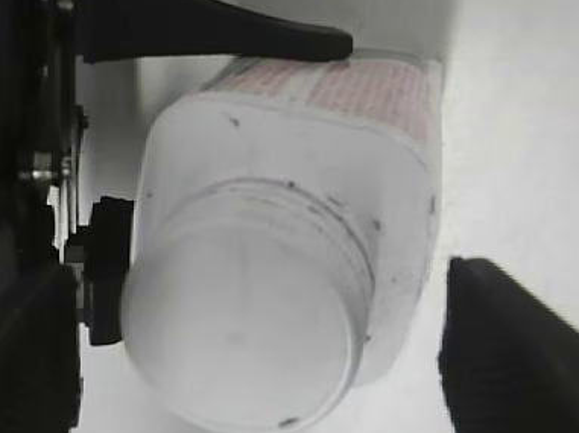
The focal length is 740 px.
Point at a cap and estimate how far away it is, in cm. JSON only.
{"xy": [243, 331], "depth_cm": 10.6}
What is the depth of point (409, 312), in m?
0.130
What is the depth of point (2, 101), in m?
0.149
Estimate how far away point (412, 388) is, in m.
0.270
